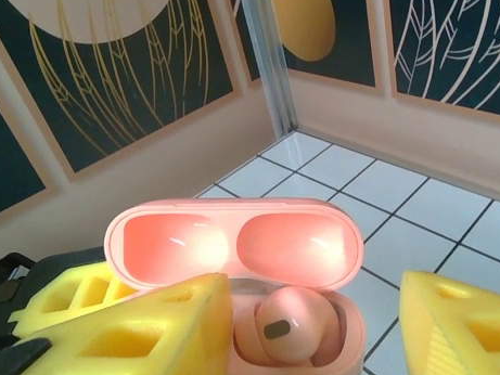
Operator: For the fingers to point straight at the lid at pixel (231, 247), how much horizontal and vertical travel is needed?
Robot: 1.9 centimetres to the left, 0.5 centimetres up
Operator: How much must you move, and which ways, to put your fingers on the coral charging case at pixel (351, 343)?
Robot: 0.8 centimetres to the right, 0.7 centimetres down, 0.6 centimetres back
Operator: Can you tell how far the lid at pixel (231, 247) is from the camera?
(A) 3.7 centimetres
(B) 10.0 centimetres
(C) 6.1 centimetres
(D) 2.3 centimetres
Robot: (B)
